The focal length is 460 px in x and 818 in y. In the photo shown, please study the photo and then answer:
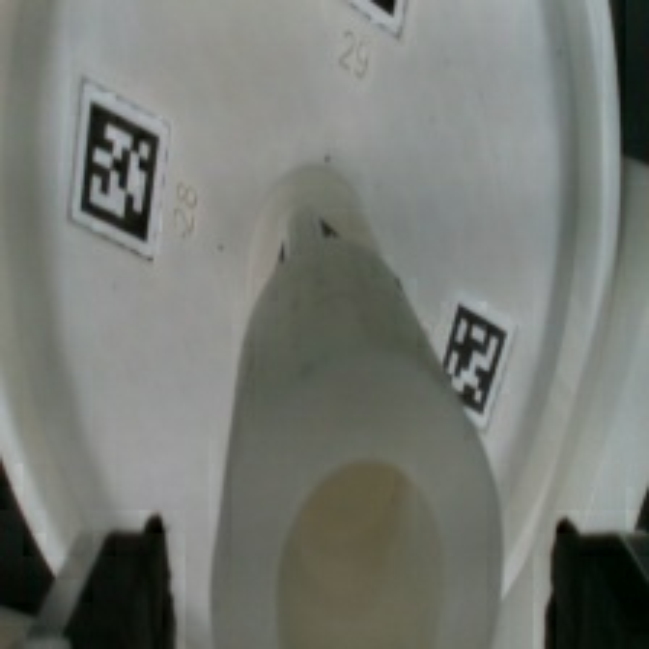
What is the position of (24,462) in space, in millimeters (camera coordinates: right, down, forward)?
(-96, 25, 144)

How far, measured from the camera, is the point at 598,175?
0.501ft

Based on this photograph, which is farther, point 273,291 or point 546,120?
point 546,120

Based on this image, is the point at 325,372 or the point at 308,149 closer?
the point at 325,372

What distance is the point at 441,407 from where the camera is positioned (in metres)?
0.066

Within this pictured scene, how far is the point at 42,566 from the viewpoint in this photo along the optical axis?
0.552 ft

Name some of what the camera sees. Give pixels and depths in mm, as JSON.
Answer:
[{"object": "leg", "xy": [354, 407], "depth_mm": 64}, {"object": "disc", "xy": [189, 349], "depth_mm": 159}]

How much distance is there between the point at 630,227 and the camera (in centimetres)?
15.9

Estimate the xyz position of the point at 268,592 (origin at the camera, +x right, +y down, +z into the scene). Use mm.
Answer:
(-9, 23, 68)

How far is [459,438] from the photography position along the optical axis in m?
0.067

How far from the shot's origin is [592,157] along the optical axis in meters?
0.154

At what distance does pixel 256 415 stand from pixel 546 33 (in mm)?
134

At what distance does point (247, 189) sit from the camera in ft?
0.496

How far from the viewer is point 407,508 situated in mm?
79

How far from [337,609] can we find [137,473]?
109 millimetres

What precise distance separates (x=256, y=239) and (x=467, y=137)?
0.074 metres

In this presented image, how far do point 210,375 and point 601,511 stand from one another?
0.462 feet

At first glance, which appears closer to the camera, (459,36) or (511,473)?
(459,36)
